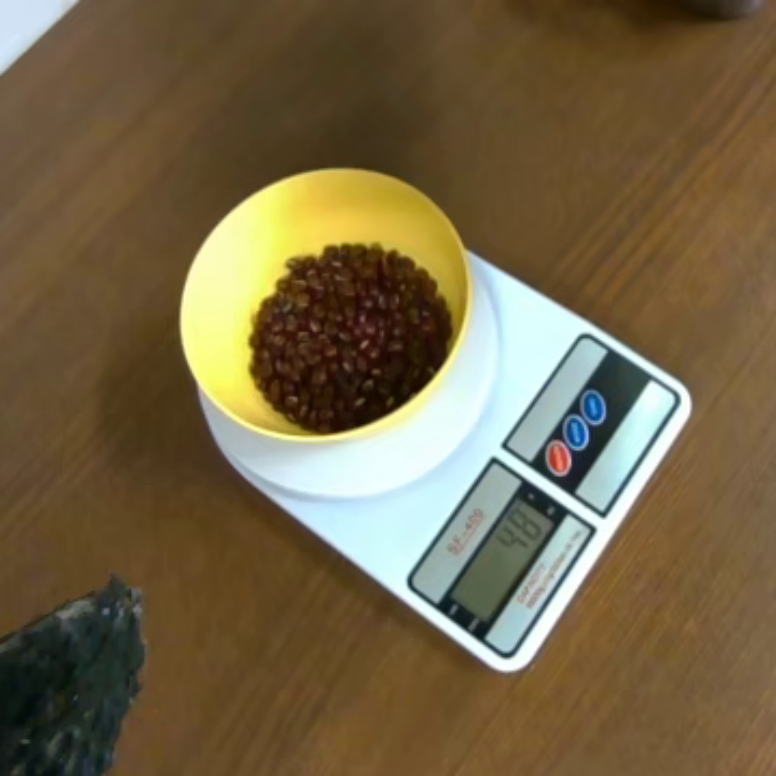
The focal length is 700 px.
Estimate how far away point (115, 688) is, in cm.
8.9
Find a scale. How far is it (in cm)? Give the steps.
Position in the image: (470, 505)
Opposite edges: (348, 558), (528, 287)
Apparent size = sqrt((528 - 348)^2 + (558 - 287)^2) = 325 px
Real size ≈ 15.2 cm
Depth = focal length * real size / apparent size = 700 * 15.2 / 325 = 32.7 cm
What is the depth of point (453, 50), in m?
0.42
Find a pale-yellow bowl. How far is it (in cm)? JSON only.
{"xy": [324, 208], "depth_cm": 31.4}
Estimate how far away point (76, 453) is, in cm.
36.2
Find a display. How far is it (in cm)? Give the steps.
Position in the image: (520, 537)
Opposite edges: (468, 608), (536, 511)
Apparent size = sqrt((536 - 468)^2 + (608 - 511)^2) = 118 px
Real size ≈ 5.1 cm
Depth = focal length * real size / apparent size = 700 * 5.1 / 118 = 30.3 cm
